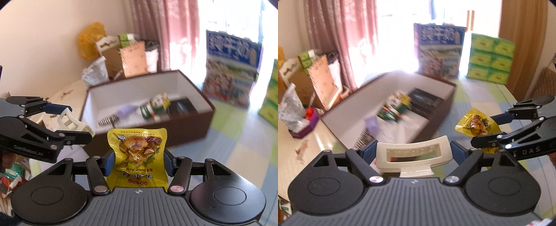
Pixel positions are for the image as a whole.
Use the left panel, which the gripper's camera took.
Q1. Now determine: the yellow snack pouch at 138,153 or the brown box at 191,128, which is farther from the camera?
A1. brown box

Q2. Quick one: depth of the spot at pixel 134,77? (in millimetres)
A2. 448

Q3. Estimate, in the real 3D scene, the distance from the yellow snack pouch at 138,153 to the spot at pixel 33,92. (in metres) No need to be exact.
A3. 1.72

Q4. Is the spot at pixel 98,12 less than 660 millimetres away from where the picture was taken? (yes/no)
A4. no

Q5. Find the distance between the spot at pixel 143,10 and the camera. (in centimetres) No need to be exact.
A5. 129

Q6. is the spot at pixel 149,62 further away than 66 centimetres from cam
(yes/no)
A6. yes

